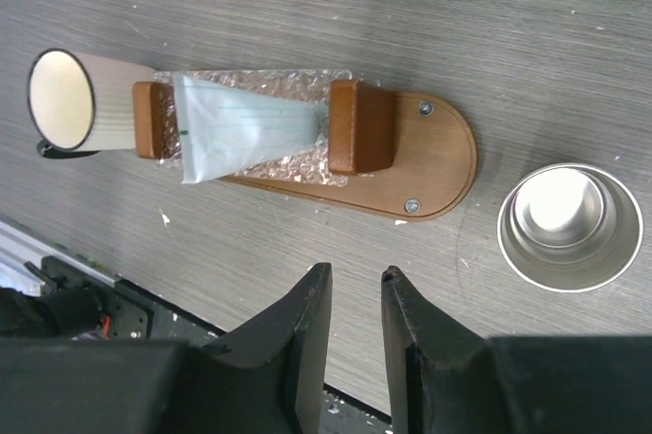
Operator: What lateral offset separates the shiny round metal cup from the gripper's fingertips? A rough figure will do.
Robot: 16 centimetres right
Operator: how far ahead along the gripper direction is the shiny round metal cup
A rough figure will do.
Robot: 12 centimetres
